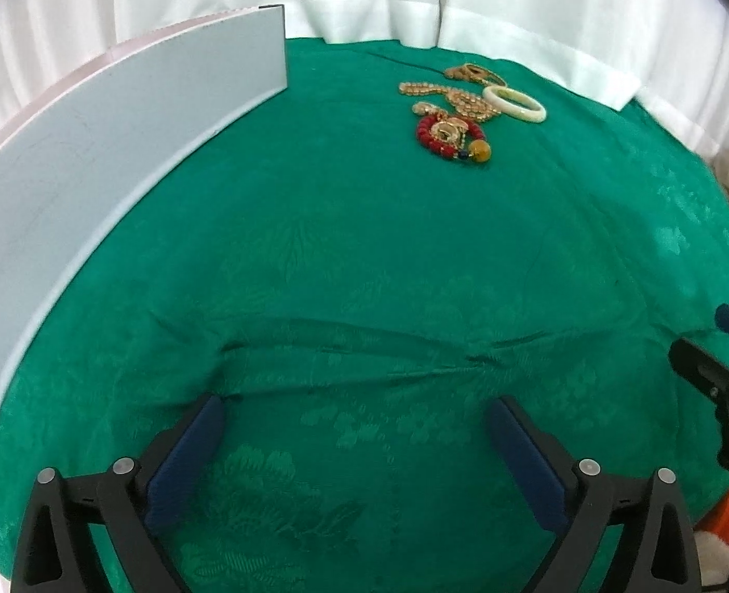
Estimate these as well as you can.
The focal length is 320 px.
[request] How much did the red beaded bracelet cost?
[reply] I can't tell the bracelet's price from the photo.
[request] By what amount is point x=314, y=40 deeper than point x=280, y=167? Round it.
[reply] 9 inches
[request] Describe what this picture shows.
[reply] A robot gripper's two dark fingers reach over a green cloth with a small group of bracelets and beaded jewellery near the far edge, a pale grey curved panel on the left and white curtains behind.
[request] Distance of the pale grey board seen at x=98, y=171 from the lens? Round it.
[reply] 5 inches
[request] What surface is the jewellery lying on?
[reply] It is lying on a surface covered with a green patterned cloth.
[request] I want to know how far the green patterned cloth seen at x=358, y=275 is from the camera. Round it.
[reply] 6 inches
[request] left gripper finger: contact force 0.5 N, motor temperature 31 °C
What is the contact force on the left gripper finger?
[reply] The contact force on the left gripper finger is 0.5 N.
